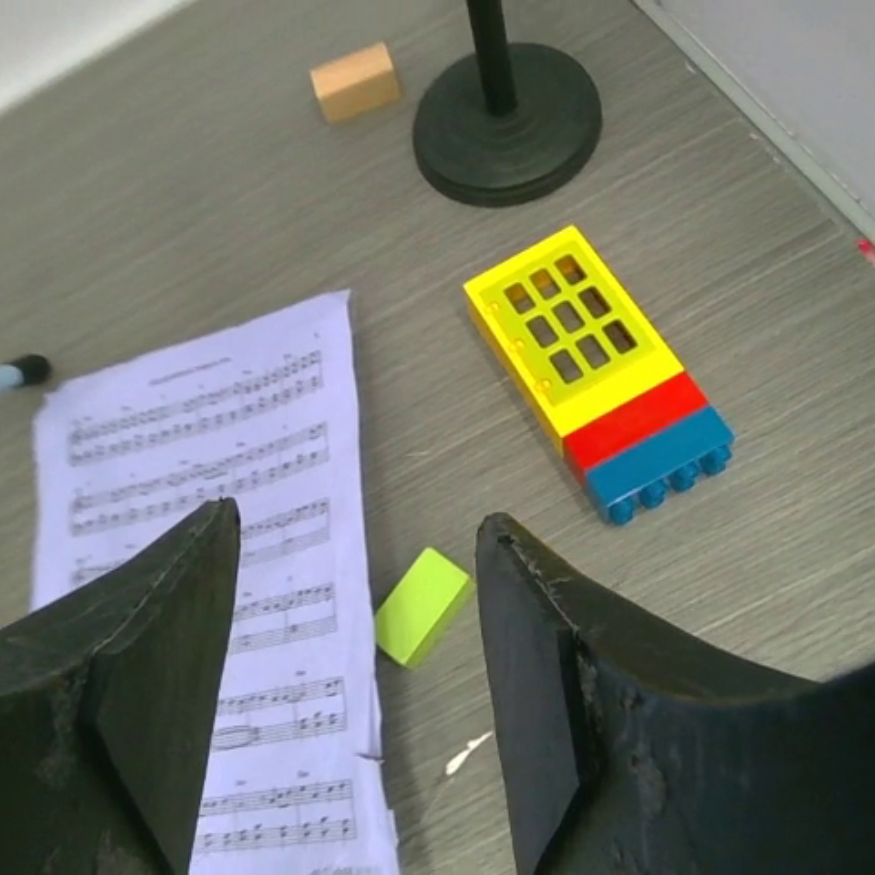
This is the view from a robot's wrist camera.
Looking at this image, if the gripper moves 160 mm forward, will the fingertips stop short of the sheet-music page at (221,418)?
Yep
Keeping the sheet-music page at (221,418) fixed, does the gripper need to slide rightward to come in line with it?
Nope
